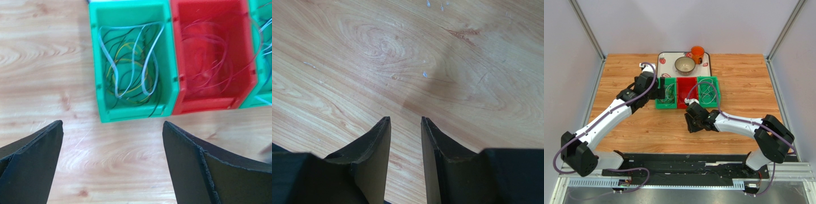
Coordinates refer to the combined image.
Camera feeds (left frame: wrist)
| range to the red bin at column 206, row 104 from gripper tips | 22.6 cm |
